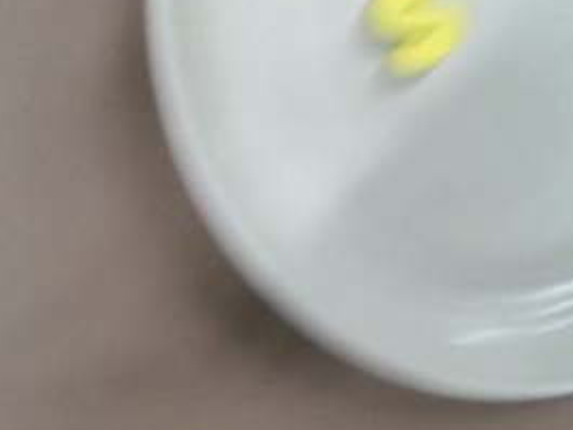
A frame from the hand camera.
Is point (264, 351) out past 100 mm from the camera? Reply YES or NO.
YES
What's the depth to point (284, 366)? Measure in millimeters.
About 234 mm
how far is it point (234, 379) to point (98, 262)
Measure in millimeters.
About 50 mm
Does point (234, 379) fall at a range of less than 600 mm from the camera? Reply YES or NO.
YES
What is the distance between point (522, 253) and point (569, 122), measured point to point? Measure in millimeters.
About 39 mm
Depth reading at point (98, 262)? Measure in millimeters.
About 220 mm
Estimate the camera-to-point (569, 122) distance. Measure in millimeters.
About 233 mm
